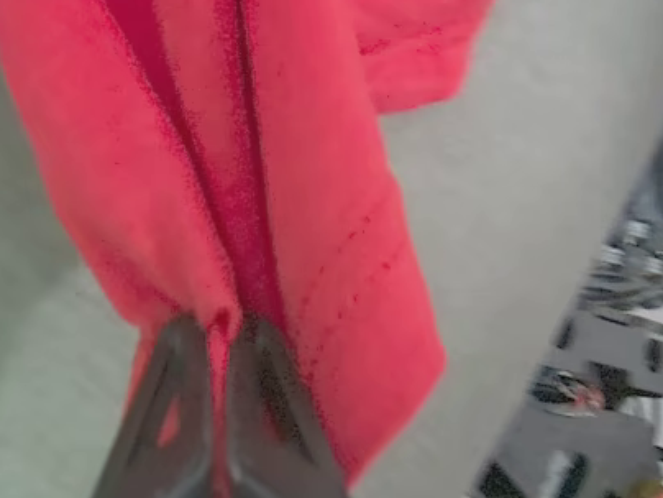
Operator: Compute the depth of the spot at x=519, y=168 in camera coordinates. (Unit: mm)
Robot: 241 mm
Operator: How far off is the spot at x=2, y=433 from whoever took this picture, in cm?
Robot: 13.6 cm
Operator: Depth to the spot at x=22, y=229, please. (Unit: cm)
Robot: 13.9 cm
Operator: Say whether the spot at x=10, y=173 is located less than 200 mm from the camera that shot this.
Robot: yes
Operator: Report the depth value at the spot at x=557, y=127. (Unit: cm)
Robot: 25.2 cm
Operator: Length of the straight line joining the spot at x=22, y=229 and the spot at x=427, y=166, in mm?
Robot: 111 mm
